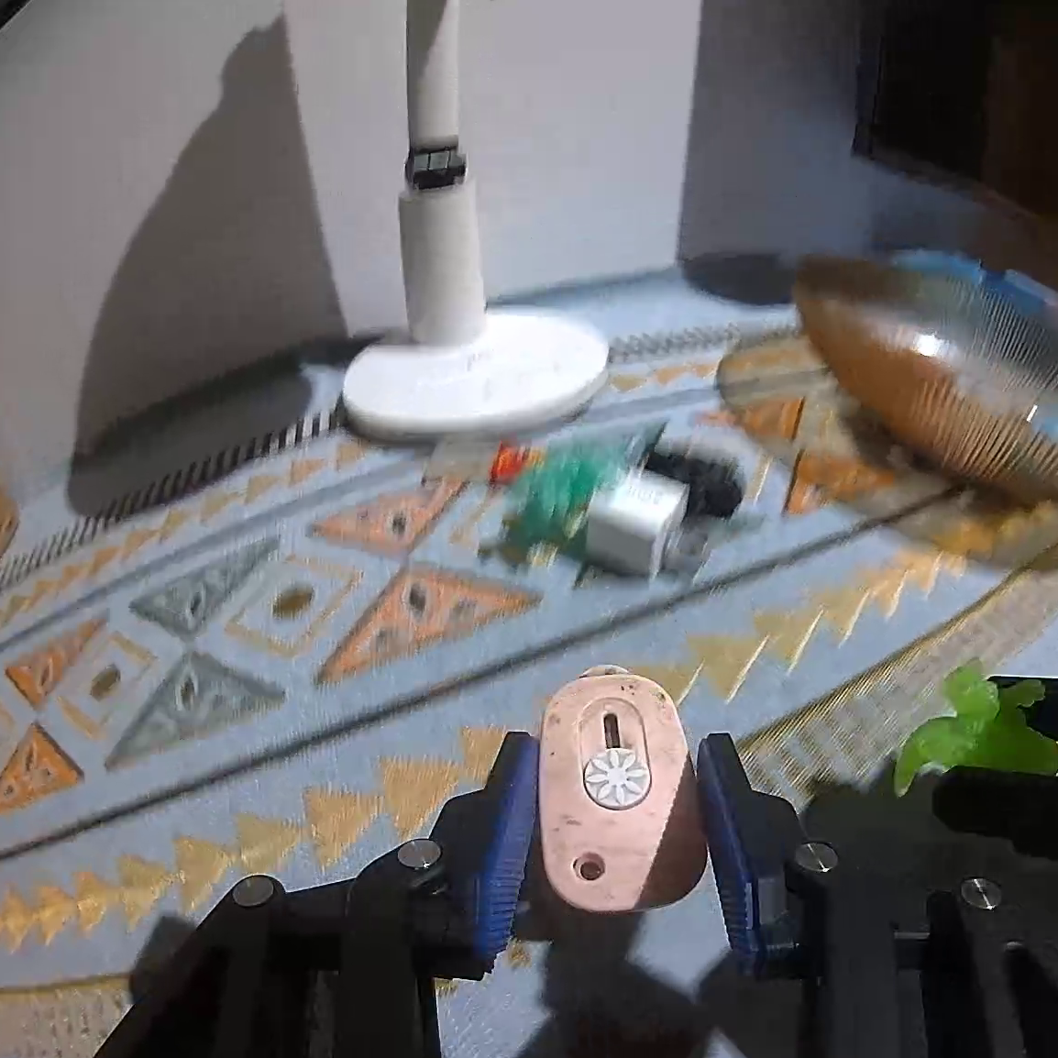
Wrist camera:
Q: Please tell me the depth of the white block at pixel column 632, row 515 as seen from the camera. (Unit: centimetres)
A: I'd say 19.6 centimetres.
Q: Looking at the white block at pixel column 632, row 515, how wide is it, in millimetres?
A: Somewhere near 29 millimetres.
